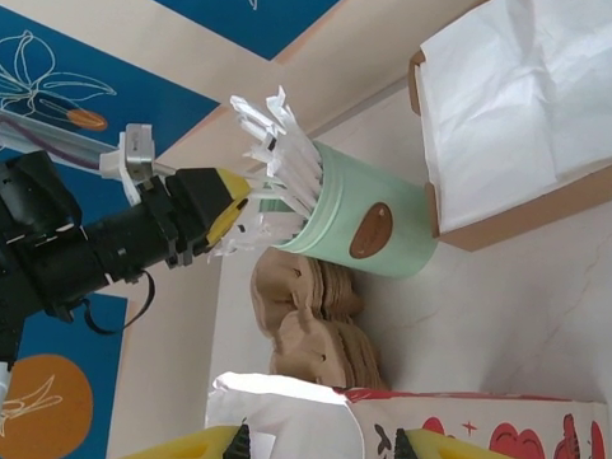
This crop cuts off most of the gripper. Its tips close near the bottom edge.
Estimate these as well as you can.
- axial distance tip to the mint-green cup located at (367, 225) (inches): 14.1
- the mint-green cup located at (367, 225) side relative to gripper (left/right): right
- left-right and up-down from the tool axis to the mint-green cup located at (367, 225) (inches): 1.7 to the right, 3.8 down
